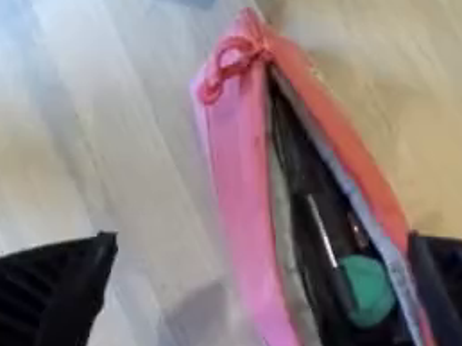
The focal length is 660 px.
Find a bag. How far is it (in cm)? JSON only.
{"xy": [312, 219], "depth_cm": 37.4}
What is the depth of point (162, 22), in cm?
43.5
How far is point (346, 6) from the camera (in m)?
0.43
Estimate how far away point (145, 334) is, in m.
0.41
